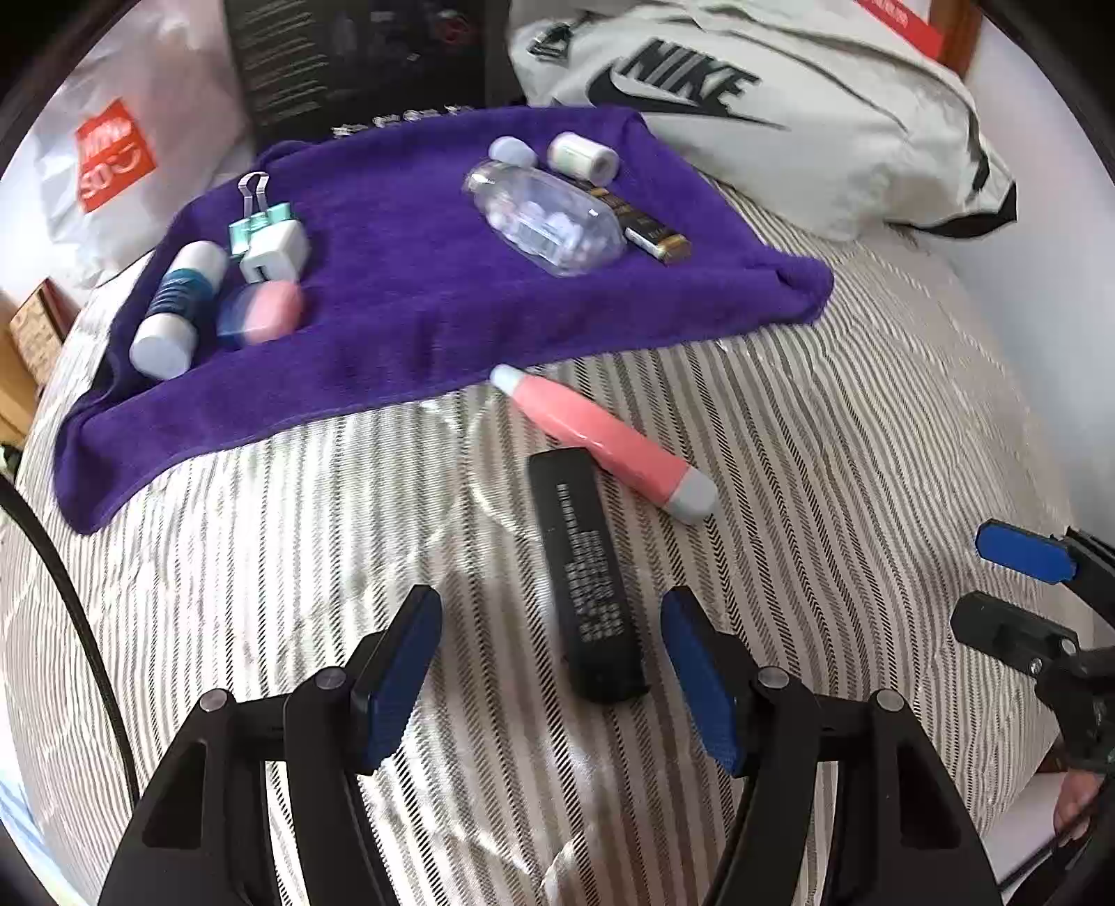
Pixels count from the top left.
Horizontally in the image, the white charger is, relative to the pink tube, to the left.
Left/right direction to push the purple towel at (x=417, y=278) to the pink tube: right.
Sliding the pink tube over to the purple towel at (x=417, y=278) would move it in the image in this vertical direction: up.
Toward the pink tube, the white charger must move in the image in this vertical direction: down.
